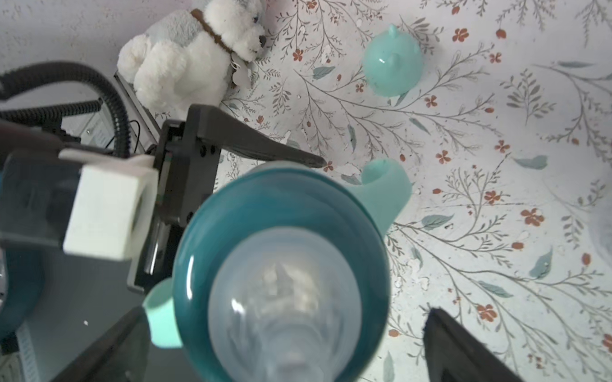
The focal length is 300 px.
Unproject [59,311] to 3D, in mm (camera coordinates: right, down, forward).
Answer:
(-468, 210, 569)

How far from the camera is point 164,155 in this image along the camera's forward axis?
6.88 inches

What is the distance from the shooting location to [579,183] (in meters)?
0.30

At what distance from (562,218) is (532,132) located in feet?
0.26

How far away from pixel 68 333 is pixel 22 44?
48.2 centimetres

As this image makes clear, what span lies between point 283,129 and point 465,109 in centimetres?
22.5

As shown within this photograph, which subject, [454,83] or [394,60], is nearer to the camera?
[394,60]

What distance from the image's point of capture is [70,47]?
20.03 inches

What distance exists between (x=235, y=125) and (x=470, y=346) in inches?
6.17

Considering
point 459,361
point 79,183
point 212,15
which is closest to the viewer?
point 459,361

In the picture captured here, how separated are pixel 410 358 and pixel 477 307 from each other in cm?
8.3

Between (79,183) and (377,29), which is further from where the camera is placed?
(377,29)

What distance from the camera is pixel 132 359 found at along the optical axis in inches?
3.48

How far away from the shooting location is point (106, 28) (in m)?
0.52

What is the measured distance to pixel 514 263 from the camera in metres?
0.31

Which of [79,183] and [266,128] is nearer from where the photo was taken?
[79,183]

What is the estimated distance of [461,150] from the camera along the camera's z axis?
13.24 inches

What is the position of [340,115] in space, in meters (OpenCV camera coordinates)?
(0.043, -0.094, 0.393)

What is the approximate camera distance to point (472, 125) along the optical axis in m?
0.33

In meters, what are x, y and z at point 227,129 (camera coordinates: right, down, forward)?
(-0.050, -0.037, 0.186)

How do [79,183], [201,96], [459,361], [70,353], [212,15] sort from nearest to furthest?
[459,361] < [79,183] < [212,15] < [201,96] < [70,353]

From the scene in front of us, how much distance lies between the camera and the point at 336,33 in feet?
1.33

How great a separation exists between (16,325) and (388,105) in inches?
31.20
